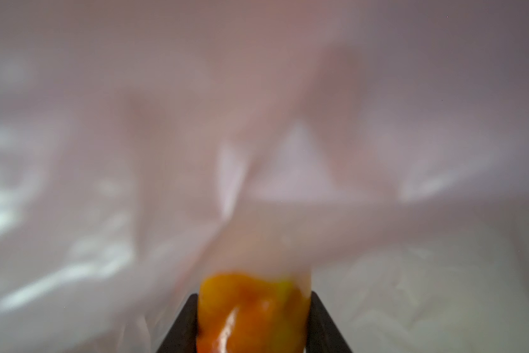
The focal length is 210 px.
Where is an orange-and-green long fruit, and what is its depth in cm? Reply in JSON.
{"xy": [252, 312], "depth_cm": 7.5}
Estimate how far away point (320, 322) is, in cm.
7.0
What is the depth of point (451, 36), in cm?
15.4
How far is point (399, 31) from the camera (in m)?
0.176
